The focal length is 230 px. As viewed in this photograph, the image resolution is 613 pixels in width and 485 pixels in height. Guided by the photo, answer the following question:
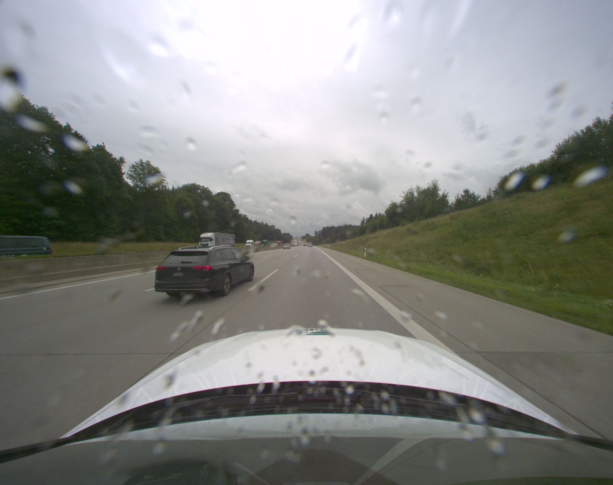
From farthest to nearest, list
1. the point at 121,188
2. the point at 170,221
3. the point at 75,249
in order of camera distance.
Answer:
the point at 170,221, the point at 121,188, the point at 75,249

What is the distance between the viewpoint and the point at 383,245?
3398 cm

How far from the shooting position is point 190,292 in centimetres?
489

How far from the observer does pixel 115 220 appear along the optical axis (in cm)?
5282

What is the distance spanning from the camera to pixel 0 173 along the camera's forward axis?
35912 mm

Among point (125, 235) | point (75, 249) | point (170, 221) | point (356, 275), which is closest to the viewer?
point (356, 275)

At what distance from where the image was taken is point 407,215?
57.3 m

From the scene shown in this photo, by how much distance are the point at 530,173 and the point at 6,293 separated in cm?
5366

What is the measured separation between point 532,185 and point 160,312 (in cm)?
5138

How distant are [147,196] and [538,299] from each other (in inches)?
3256

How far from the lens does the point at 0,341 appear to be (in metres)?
3.71

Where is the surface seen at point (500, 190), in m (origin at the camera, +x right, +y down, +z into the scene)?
(36.56, -9.69, 44.28)

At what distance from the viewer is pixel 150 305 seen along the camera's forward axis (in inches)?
152

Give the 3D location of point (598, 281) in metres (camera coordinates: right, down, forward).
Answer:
(9.16, 1.26, 7.31)

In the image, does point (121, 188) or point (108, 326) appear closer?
point (108, 326)

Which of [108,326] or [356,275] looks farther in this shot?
[356,275]

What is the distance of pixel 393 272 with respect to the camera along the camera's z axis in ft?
37.9

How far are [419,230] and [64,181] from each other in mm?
59975

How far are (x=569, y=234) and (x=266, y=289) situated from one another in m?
14.7

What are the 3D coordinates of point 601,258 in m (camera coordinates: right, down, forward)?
(10.49, 0.63, 8.28)

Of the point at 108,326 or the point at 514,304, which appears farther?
the point at 514,304

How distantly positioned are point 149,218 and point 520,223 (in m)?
83.4

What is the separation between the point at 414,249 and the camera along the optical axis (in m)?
23.5
